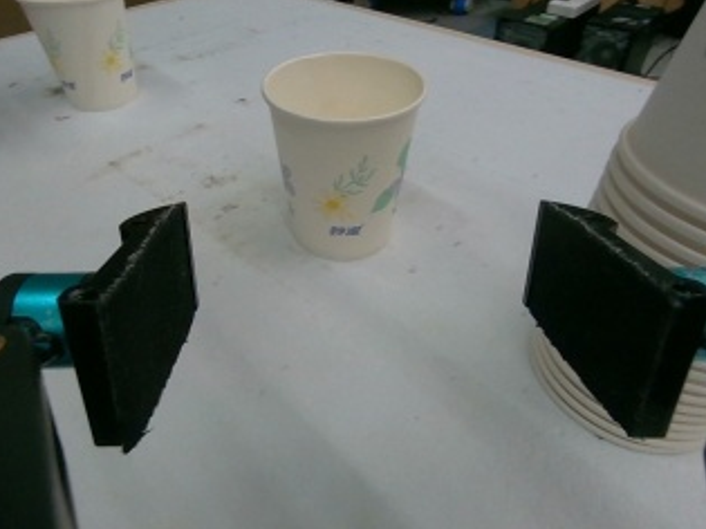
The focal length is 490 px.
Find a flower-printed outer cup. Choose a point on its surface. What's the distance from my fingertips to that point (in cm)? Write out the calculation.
Where the fingertips would meet: pixel (361, 287), depth: about 11.2 cm
Flower-printed outer cup: pixel (77, 19), depth: about 32.9 cm
Forward = object depth - fingertip depth = 32.9 - 11.2 = 21.7 cm
Right of the fingertips: about -17.5 cm
Down from the fingertips: about -17.0 cm
Total distance = sqrt(forward^2 + right^2 + down^2) = sqrt(21.7^2 + (-17.5)^2 + (-17.0)^2) = 32.7 cm
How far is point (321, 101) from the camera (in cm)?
24.3
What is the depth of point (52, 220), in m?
0.272
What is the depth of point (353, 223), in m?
0.225
